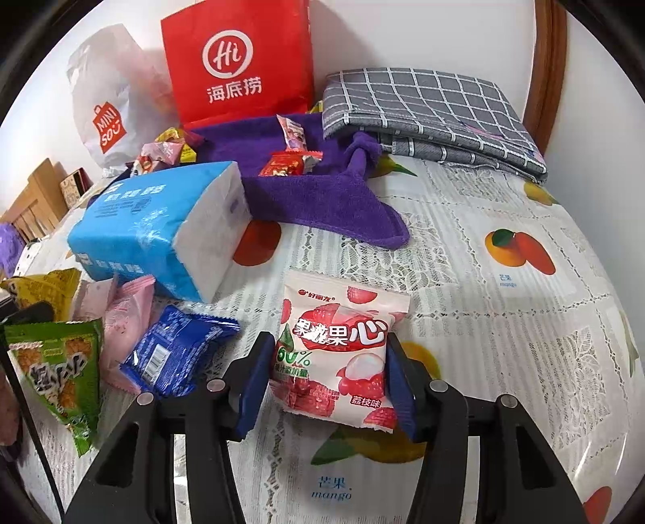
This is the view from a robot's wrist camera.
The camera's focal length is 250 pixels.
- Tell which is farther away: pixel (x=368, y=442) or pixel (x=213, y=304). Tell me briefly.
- Pixel (x=213, y=304), I'd say.
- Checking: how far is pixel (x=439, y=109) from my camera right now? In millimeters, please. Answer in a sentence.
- I'd say 286 millimetres.
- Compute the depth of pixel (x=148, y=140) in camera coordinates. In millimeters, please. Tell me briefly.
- About 312 millimetres from the camera.
